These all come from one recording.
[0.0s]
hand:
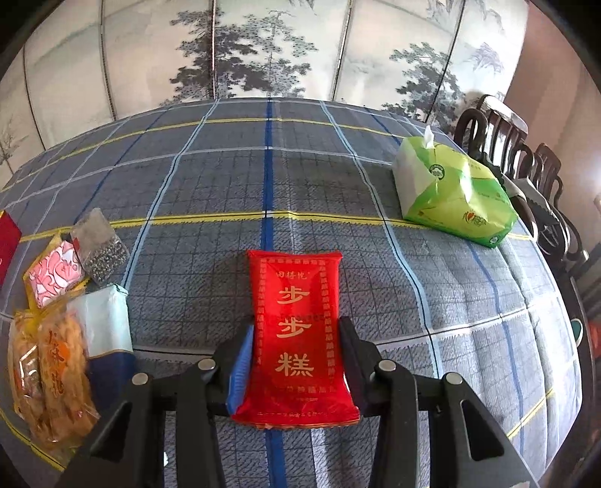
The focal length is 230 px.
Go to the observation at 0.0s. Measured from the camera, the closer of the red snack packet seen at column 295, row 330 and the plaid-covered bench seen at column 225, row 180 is the red snack packet.
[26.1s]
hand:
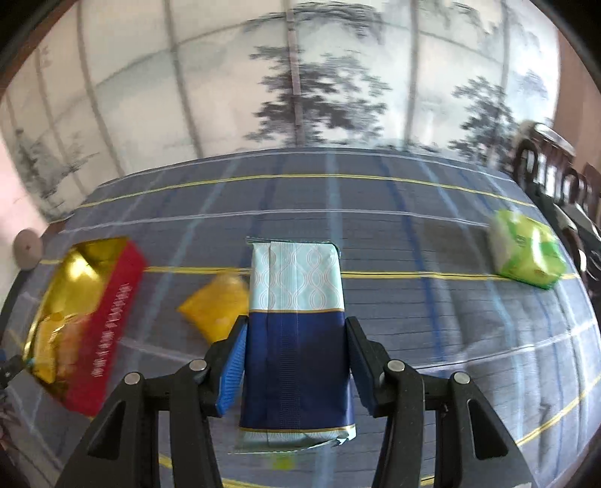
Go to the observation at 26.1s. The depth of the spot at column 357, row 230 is 28.7 centimeters.
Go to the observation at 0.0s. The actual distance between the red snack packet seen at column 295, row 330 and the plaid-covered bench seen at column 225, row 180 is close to 15.7 centimeters.
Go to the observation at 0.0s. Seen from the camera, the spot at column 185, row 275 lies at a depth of 14.1 centimeters.
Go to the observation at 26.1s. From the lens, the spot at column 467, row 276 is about 22.6 centimeters away.
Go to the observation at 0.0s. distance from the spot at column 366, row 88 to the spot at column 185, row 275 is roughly 103.7 centimeters
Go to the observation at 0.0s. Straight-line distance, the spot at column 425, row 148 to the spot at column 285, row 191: 13.9 centimeters.
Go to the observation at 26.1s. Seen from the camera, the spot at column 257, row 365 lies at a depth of 9.5 centimeters.
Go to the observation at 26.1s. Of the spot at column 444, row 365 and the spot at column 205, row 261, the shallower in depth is the spot at column 444, row 365.
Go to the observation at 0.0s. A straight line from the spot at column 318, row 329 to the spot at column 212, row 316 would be 6.4 centimeters long.
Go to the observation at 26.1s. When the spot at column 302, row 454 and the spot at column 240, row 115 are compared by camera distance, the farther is the spot at column 240, row 115.
